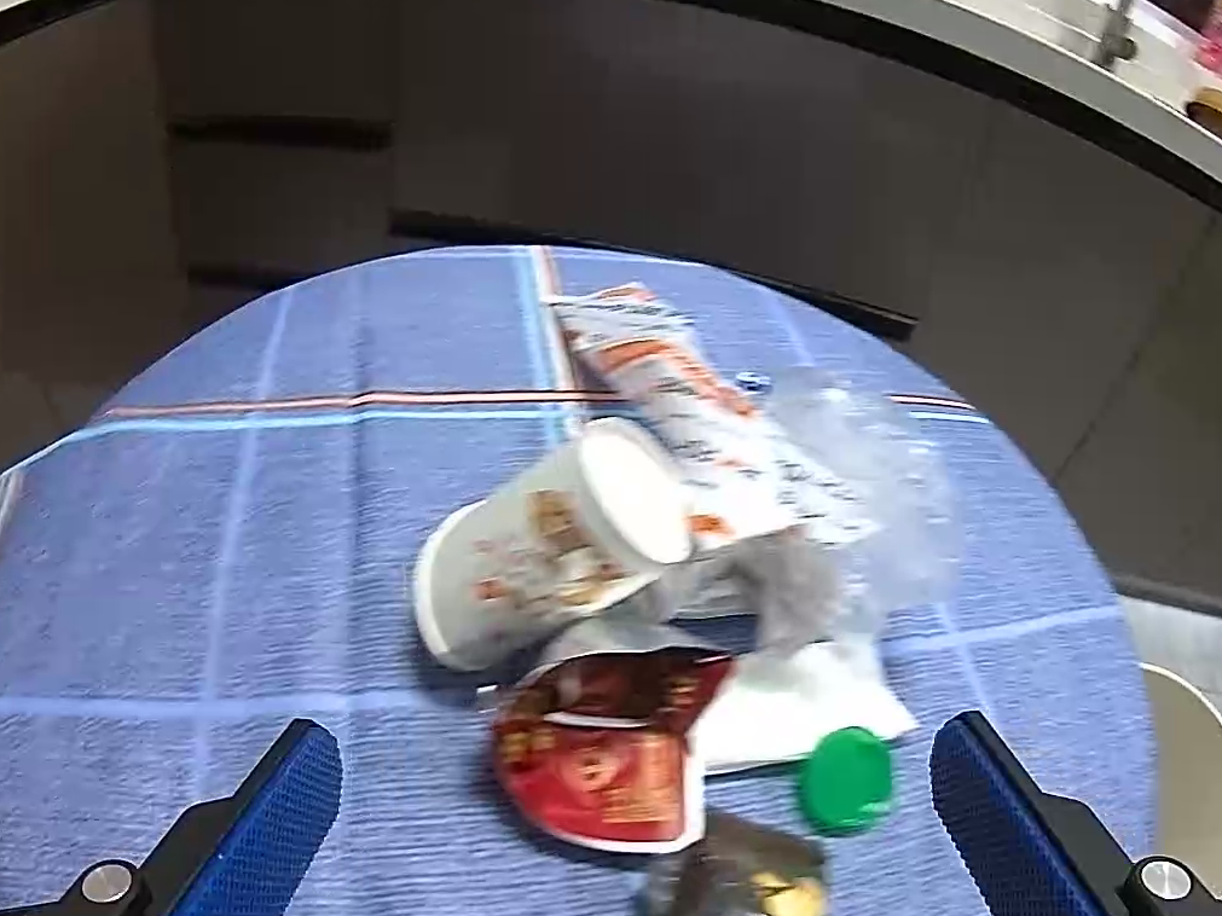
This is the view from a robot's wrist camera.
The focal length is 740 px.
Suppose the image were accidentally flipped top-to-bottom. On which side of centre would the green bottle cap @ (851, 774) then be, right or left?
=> right
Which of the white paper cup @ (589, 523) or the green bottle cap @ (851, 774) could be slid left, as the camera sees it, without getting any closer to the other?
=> the white paper cup
